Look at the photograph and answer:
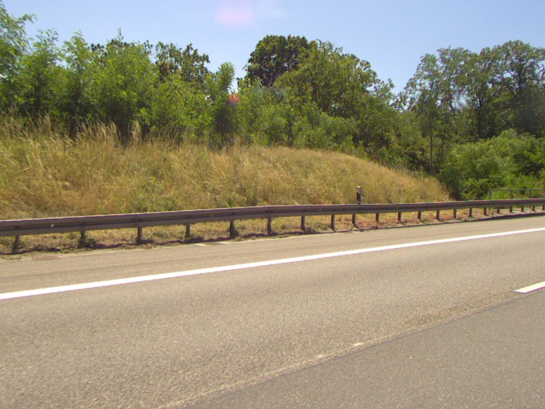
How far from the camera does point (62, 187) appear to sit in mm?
12303

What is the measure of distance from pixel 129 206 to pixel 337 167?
10679mm

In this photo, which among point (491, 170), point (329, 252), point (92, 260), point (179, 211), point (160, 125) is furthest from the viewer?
point (491, 170)

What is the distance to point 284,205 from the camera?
14.1m

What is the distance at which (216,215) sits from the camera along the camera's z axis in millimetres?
12604

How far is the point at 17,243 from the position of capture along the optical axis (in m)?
9.61

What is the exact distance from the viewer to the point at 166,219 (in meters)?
11.6

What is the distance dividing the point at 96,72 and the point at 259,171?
674 cm

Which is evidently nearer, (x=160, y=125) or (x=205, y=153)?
(x=205, y=153)

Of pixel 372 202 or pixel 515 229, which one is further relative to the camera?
pixel 372 202

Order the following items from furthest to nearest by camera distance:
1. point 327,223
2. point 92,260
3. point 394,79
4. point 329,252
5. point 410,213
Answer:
point 394,79 → point 410,213 → point 327,223 → point 329,252 → point 92,260

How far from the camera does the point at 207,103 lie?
20777mm

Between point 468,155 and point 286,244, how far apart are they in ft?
154

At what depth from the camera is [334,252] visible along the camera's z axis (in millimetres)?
10960

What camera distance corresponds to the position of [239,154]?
722 inches

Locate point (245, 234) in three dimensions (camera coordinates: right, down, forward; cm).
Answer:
(-73, 75, 1310)

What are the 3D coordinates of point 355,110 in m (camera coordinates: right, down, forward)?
(5.35, -5.92, 32.67)

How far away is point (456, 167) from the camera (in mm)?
46117

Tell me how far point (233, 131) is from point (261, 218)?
6.16 metres

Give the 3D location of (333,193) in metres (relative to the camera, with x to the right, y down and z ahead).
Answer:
(2.32, -0.42, 19.31)

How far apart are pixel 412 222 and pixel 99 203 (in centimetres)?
1133

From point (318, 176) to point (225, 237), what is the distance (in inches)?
324

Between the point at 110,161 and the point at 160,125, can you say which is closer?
the point at 110,161
